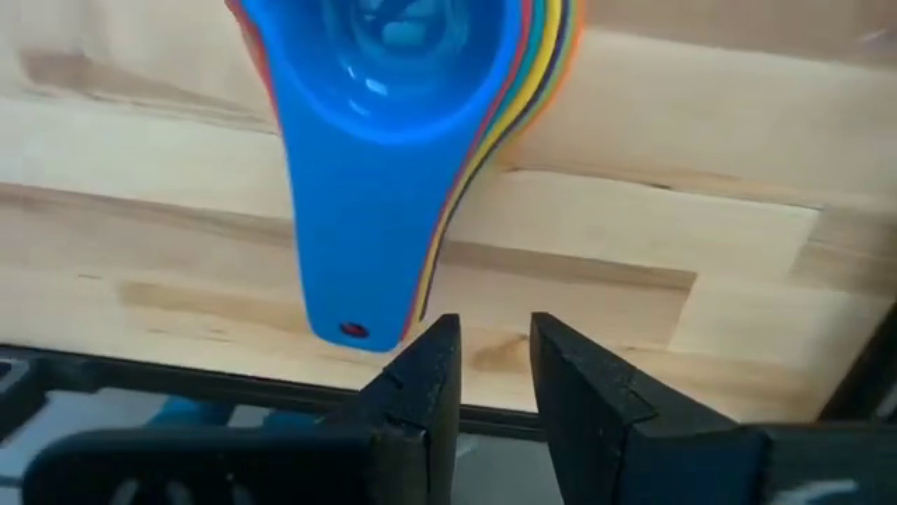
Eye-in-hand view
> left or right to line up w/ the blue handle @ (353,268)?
left
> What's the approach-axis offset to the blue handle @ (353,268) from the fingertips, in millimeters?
around 24 millimeters
